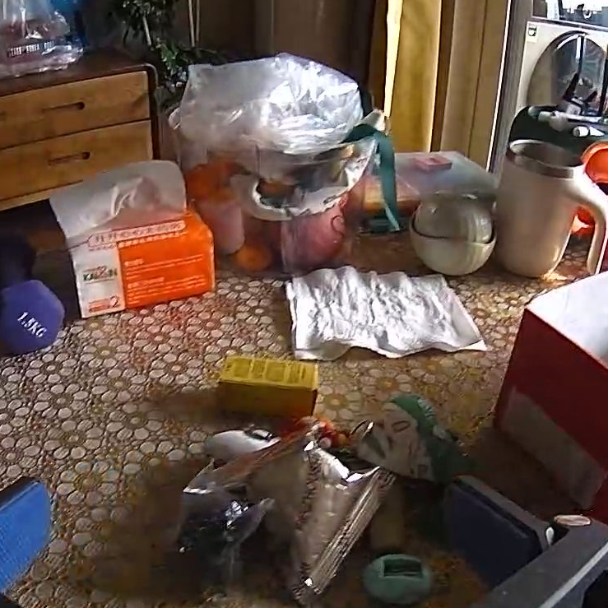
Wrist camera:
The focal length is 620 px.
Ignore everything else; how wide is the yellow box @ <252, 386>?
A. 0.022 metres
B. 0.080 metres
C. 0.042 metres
C.

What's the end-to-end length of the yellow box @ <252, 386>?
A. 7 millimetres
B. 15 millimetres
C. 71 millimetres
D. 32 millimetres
C.

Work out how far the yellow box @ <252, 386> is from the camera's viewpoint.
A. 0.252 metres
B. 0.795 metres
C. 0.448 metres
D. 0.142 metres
C.

